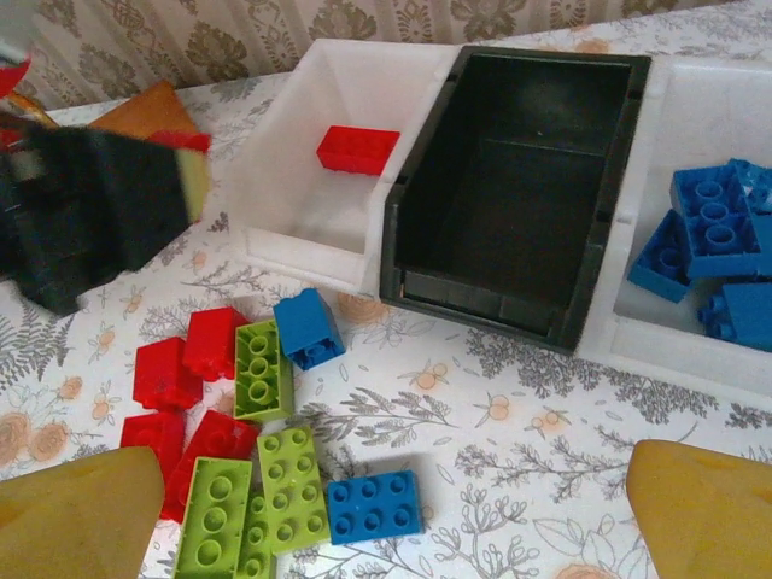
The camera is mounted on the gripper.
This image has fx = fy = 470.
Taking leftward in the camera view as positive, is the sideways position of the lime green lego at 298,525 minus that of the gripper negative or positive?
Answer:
positive
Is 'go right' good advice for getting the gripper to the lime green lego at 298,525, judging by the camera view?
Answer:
no
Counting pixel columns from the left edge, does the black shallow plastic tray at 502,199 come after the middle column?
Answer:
yes
